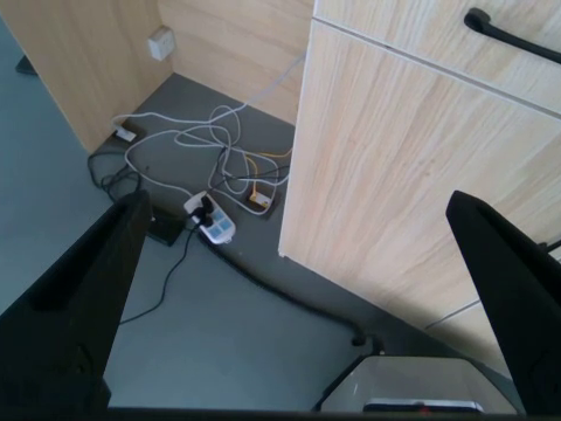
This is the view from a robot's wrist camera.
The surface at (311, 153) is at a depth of 66.1 cm.
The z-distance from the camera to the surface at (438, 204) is 60.7 cm.
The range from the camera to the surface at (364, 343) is 102.4 cm.
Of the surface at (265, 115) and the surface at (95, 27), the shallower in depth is the surface at (95, 27).
